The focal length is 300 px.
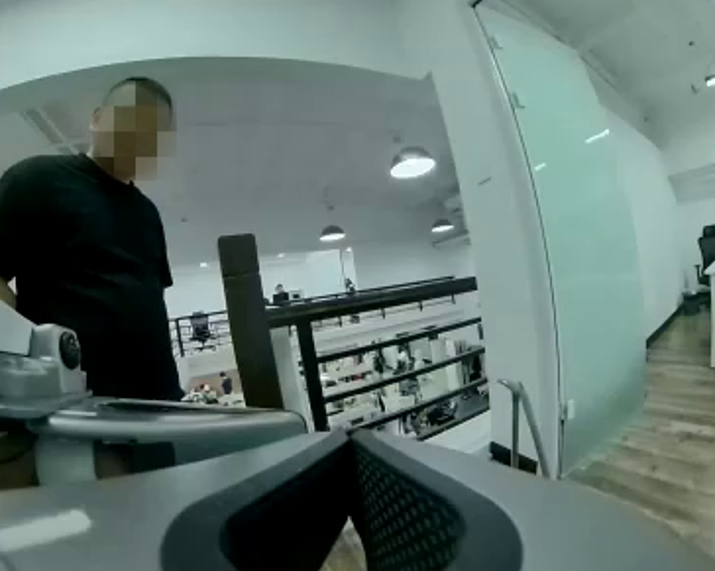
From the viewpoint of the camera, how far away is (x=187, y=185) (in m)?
4.06

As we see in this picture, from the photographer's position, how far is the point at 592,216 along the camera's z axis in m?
1.21

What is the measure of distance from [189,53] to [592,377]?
7.741ft

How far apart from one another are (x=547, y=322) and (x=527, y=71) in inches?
47.43

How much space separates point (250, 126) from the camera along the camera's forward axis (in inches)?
125.73

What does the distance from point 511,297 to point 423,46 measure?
147.6cm

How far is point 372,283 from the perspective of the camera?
20.863 ft

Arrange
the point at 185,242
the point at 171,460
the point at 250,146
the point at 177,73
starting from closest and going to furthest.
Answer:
the point at 171,460, the point at 177,73, the point at 250,146, the point at 185,242

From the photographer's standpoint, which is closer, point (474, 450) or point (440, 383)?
point (474, 450)

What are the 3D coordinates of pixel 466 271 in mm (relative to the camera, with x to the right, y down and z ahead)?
(2719, -348, 7152)

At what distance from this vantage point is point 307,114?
3252 millimetres

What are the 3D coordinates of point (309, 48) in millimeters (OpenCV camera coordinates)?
(-238, -1191, 1247)

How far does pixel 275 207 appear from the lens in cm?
507.2

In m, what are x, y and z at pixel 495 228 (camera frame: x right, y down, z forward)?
(0.624, -0.258, 1.258)

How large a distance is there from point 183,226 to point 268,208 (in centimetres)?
158.4

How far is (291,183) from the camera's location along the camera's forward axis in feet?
15.50

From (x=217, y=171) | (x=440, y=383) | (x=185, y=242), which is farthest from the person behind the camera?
(x=440, y=383)

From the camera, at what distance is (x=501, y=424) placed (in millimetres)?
1333

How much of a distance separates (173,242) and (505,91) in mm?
5428

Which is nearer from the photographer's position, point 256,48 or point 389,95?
point 256,48

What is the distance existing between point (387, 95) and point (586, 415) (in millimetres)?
2055

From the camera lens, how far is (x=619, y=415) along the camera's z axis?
1243mm
